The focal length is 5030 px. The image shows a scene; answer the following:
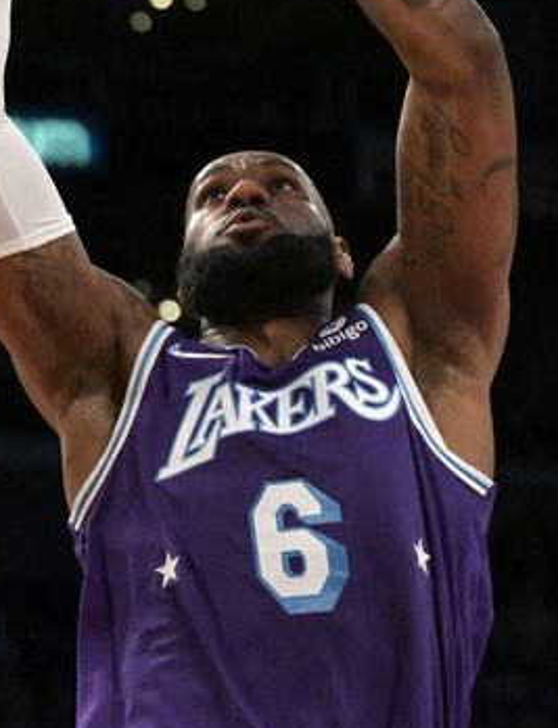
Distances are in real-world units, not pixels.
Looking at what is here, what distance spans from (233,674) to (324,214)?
101 centimetres

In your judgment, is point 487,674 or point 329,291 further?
point 487,674

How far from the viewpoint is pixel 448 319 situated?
707cm

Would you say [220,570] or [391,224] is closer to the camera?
[220,570]

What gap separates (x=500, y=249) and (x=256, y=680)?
3.12 feet

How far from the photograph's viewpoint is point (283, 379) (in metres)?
6.87

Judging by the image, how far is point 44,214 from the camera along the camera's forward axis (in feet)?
23.3

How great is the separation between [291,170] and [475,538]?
2.17ft

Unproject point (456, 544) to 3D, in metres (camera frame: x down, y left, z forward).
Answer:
(0.24, -0.24, 6.76)

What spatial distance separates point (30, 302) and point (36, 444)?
35603 mm

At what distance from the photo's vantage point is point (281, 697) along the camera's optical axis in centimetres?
638

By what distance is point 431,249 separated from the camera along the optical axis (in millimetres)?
7080

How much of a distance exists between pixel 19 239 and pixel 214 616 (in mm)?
814

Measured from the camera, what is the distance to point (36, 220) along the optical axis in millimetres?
7073

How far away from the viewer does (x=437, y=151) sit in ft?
23.1

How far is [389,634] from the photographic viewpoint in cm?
650

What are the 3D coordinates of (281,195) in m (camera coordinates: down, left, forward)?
(-0.24, 0.00, 7.08)

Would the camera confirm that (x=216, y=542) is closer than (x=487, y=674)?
Yes

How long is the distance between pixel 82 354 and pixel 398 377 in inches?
18.2

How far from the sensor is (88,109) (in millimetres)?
39717

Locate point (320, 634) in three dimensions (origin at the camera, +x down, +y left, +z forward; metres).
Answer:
(0.34, -0.05, 6.41)
